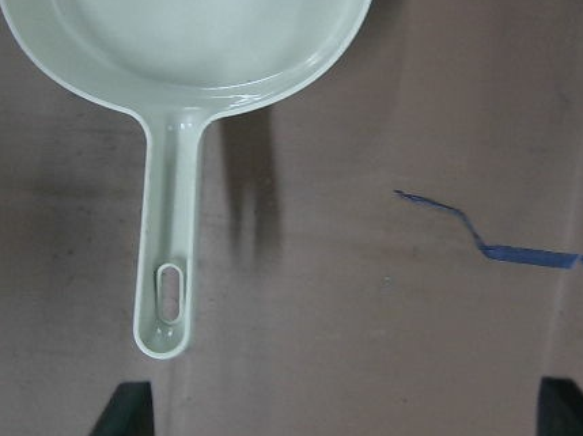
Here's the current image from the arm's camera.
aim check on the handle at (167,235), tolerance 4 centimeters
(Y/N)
N
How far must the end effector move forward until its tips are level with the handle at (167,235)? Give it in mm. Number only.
182
